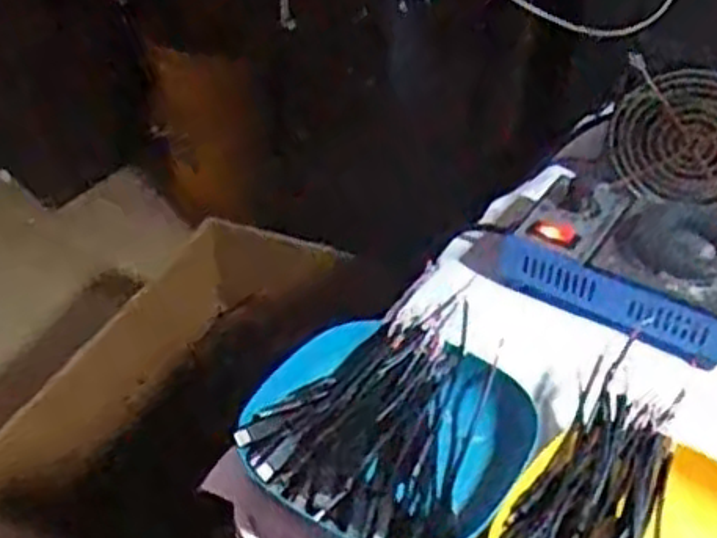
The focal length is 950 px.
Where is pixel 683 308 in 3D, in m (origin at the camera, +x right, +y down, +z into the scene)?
(0.191, 0.023, 0.561)

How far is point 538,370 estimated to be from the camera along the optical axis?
56.0cm

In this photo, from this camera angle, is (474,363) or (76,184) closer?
(474,363)

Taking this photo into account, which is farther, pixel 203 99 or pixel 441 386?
pixel 203 99

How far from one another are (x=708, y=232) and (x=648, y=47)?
0.984 ft

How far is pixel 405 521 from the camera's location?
0.469m

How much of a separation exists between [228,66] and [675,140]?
812 millimetres

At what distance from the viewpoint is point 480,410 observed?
516mm

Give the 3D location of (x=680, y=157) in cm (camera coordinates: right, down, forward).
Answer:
(22.4, -7.8, 66.4)

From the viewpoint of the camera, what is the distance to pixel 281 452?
1.552ft

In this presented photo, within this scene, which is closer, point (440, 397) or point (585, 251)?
point (440, 397)

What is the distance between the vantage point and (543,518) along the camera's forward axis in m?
0.448

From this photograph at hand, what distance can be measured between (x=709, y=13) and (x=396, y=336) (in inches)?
17.66

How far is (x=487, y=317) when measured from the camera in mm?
554

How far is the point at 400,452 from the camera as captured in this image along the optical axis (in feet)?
1.603

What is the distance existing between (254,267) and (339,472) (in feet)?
2.175

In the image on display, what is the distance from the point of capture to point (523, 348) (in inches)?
22.16

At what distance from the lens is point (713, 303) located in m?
0.557

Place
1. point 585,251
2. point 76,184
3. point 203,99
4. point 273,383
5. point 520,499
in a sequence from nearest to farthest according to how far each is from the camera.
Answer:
point 520,499 < point 273,383 < point 585,251 < point 203,99 < point 76,184

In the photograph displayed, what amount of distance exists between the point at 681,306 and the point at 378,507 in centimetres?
22.6

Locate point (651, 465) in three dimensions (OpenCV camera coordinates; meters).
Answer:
(0.146, 0.098, 0.475)

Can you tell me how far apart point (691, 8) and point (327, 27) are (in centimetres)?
40.2

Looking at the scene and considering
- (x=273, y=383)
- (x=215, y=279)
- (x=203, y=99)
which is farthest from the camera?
(x=203, y=99)
